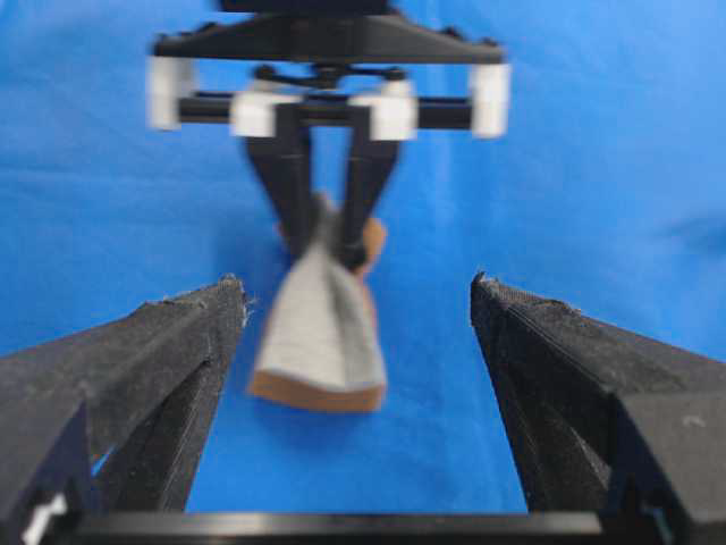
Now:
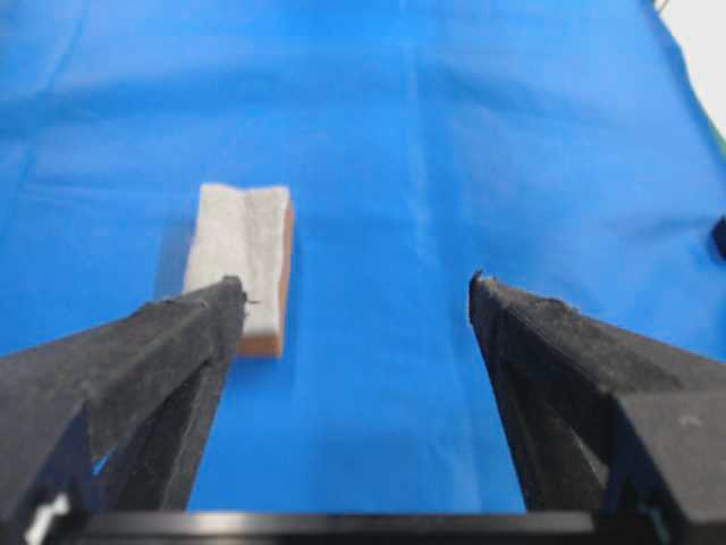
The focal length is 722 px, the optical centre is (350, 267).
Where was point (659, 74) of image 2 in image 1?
out of view
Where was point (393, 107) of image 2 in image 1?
[412, 68]
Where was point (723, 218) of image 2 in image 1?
out of view
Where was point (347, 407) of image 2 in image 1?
[348, 474]
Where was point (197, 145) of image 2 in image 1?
hidden
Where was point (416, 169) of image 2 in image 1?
[440, 152]
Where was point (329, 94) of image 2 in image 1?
hidden
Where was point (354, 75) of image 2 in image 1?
hidden
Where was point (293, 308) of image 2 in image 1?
hidden
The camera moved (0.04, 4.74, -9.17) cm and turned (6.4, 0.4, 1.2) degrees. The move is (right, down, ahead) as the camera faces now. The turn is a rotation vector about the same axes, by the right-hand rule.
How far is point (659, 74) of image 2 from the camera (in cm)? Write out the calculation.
Match in image 1: out of view, so can't triangulate
Estimated depth ~ 58.2 cm
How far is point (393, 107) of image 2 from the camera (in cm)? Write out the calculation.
Match in image 1: (412, 68)
Lens distortion: small
Corrected for the turn = (412, 68) rotated by (-6.4, -0.4, -1.2) degrees = (402, 151)
Disparity in y = 151 - 107 = 44 px
Pixels from centre = 151 - 267 = -116 px
Depth = (focal length * move down - pixels from centre * move ahead) / disparity = (722 * 4.74 - (-116) * (-9.17)) / 44 = (3422.28 - 1063.72) / 44 = 2358.56 / 44 = 53.6 cm
